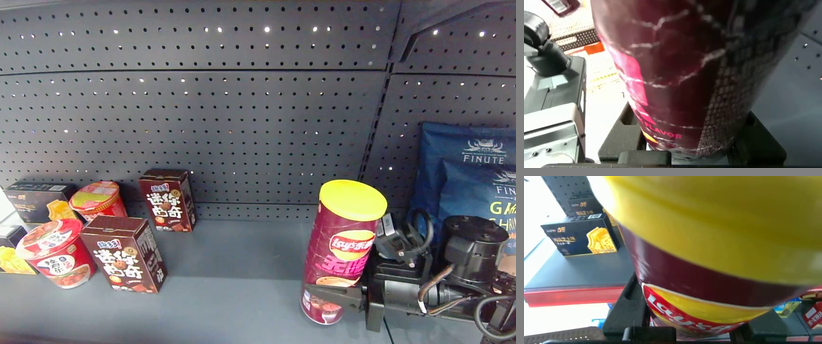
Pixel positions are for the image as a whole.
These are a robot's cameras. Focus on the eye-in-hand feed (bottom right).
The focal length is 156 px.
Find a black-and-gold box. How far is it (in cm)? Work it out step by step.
Pixel: (582, 234)
Edge pixels: (550, 239), (614, 231)
Span in the image = √((614 - 550)² + (239 - 231)²) = 64 px
True span ≈ 15.6 cm
Depth = focal length × true span / span in the image = 156 × 15.6 / 64 = 38.0 cm
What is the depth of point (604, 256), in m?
0.41
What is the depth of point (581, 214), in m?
0.48
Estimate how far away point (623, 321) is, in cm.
6.8
